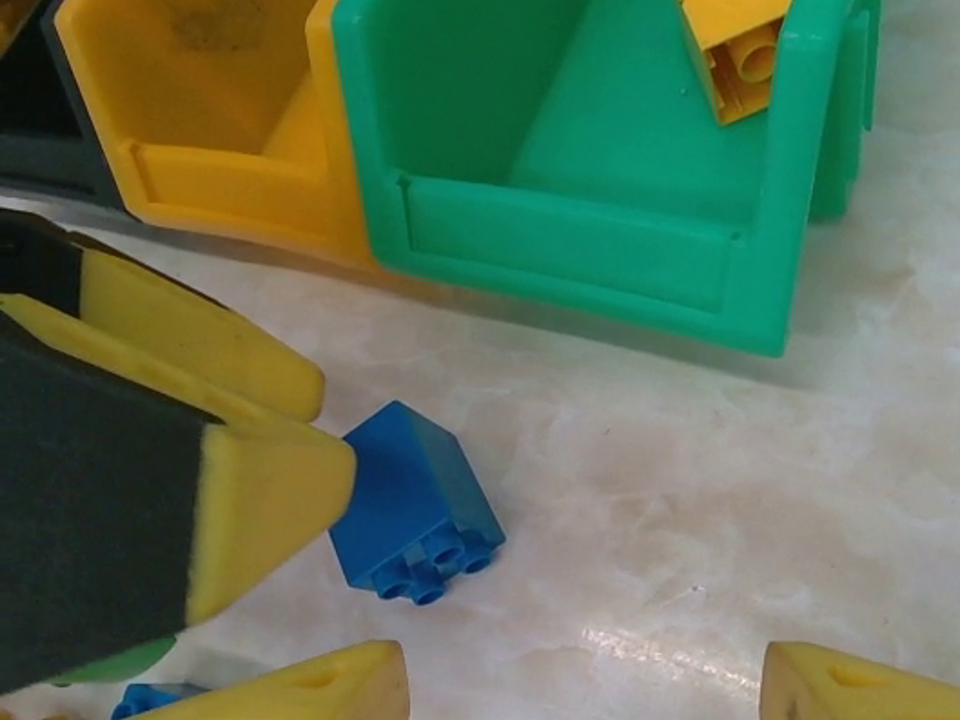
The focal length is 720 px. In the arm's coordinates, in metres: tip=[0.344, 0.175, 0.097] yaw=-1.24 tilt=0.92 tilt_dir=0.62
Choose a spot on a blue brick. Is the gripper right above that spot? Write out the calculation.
Blue brick: at (421, 526)
Going straight down, the gripper lands at: (713, 695)
Gap right in the image ≈ -0.061 m
Gap up in the image ≈ 0.038 m
Image right, in the arm's axes = (cos(yaw), sin(yaw)) = (cos(-1.24), sin(-1.24)) = (0.325, -0.946)
Image up, in the arm's axes = (-sin(yaw), cos(yaw)) = (0.946, 0.325)
Move = gap right · image right + gap up · image up = -0.061 · (0.325, -0.946) + 0.038 · (0.946, 0.325) = (0.016, 0.070) m
New position = tip + move = (0.344, 0.175) + (0.016, 0.070) = (0.360, 0.245) m
Length of the move = √(0.016² + 0.070²) = 0.072 m
Lined up (within 0.02 m)? 0.072 ≥ 0.02, so no
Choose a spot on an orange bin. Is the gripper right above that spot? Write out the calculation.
Orange bin: at (204, 64)
Going straight down, the gripper lands at: (713, 695)
Gap right in the image ≈ -0.160 m
Gap up in the image ≈ 0.217 m
Image right, in the arm's axes = (cos(yaw), sin(yaw)) = (cos(-1.24), sin(-1.24)) = (0.325, -0.946)
Image up, in the arm's axes = (-sin(yaw), cos(yaw)) = (0.946, 0.325)
Move = gap right · image right + gap up · image up = -0.160 · (0.325, -0.946) + 0.217 · (0.946, 0.325) = (0.153, 0.222) m
New position = tip + move = (0.344, 0.175) + (0.153, 0.222) = (0.497, 0.397) m
Length of the move = √(0.153² + 0.222²) = 0.270 m
Lined up (within 0.02 m)? 0.270 ≥ 0.02, so no
